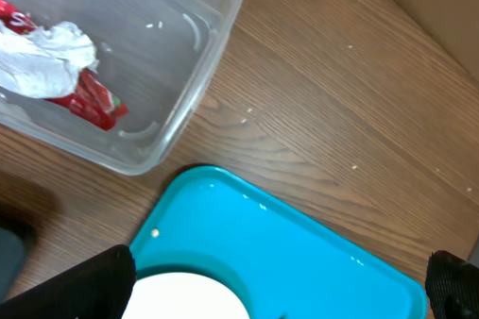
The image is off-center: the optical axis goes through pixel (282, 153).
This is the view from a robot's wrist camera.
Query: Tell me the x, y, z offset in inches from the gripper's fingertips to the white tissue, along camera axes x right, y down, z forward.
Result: (-8.1, -4.3, 6.2)
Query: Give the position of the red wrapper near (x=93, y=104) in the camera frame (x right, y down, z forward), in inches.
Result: (-7.0, -1.8, 11.3)
